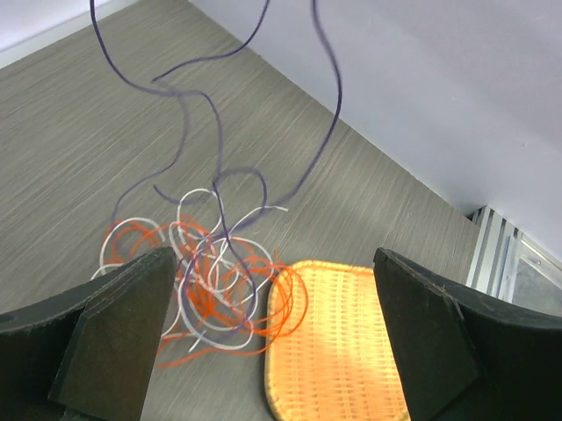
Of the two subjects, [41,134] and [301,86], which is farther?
[301,86]

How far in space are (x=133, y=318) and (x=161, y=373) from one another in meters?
0.292

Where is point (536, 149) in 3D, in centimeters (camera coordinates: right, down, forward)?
(39.6, -9.8, 53.1)

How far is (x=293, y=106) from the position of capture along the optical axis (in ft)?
1.910

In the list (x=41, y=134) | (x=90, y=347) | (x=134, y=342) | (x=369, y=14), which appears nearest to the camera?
(x=90, y=347)

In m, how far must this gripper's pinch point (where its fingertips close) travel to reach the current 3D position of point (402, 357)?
0.063

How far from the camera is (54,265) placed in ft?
1.182

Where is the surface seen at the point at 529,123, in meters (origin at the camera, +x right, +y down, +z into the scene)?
(0.370, -0.133, 0.509)

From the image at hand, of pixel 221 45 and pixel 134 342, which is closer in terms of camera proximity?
pixel 134 342

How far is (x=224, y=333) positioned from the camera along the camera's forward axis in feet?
1.286

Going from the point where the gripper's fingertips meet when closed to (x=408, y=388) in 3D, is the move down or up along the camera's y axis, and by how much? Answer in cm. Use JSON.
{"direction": "down", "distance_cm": 3.9}

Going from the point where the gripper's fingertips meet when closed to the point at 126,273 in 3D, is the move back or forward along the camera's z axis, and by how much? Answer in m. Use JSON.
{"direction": "back", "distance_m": 0.042}

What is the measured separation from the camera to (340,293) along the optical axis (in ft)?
1.479

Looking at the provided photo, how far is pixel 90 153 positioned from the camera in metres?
0.424

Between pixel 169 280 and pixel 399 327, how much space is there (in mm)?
90

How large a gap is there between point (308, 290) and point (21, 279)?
312 mm

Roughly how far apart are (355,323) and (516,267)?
36.3 centimetres

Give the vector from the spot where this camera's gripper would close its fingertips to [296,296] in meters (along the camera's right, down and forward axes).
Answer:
(0.021, 0.085, 0.277)

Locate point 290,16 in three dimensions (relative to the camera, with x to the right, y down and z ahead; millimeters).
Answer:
(14, -328, 571)

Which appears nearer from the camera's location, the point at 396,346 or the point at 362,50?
the point at 396,346

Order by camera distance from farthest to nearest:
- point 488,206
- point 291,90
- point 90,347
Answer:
point 488,206 > point 291,90 > point 90,347

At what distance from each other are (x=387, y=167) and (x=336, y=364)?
0.342 m

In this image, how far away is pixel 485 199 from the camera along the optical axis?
25.24 inches

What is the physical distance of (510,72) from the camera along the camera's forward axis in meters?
0.475

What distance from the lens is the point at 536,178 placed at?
0.563 meters

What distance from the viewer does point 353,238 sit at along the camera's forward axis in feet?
1.678

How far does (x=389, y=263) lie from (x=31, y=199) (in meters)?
0.405
